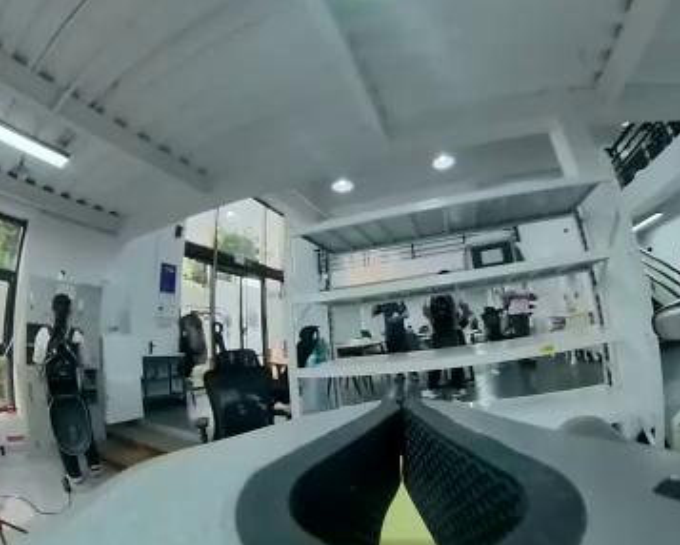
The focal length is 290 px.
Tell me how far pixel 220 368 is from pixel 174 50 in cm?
211.9

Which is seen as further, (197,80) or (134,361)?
(134,361)

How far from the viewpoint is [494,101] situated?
1867mm

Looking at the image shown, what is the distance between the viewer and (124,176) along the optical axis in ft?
8.820

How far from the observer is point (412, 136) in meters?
2.113

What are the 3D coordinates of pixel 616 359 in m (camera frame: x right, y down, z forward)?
(1.740, 0.597, 1.313)

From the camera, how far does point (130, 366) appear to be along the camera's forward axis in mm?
3185

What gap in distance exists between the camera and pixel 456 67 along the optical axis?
5.237 ft

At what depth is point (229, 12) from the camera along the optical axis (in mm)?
1222

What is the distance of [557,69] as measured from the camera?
144.5 centimetres

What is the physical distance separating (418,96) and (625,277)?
1953mm

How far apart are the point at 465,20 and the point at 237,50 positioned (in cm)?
138.8

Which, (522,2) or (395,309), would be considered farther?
(395,309)

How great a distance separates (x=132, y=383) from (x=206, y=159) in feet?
9.144

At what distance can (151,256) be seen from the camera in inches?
160.78

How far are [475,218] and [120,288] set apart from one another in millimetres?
4330

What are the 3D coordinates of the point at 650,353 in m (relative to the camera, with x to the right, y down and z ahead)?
(1.887, 0.547, 1.144)

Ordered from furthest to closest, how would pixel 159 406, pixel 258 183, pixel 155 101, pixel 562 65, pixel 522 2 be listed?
1. pixel 159 406
2. pixel 258 183
3. pixel 155 101
4. pixel 562 65
5. pixel 522 2

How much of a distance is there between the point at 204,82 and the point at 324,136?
1043 mm

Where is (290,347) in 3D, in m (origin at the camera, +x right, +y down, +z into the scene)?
(-0.286, 0.427, 1.635)

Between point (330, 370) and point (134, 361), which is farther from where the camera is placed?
point (134, 361)

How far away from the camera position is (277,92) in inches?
72.99

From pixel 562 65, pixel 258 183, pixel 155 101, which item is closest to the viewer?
pixel 562 65
